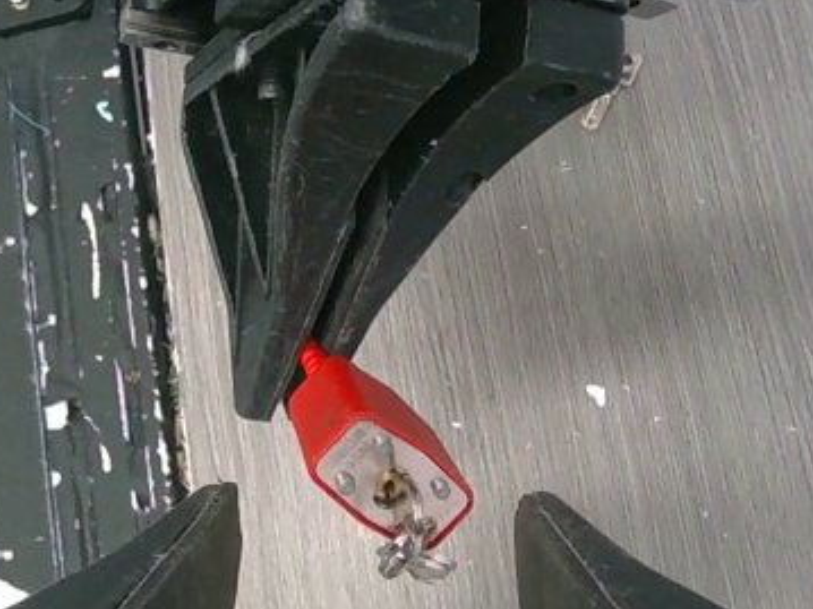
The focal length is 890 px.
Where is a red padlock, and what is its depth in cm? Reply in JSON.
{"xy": [368, 447], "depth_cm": 16.5}
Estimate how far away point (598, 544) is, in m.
0.12
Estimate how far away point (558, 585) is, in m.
0.11
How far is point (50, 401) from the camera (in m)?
0.43
